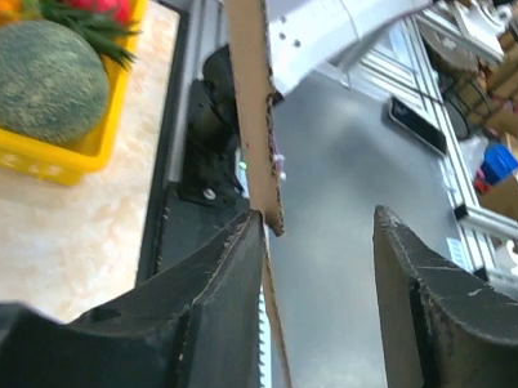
With respect to the gripper tips, the lateral displacement of the melon at (39, 80) is 23.3 cm to the left.
The melon at (39, 80) lies ahead of the gripper tips, along the gripper axis, by 23.5 cm.
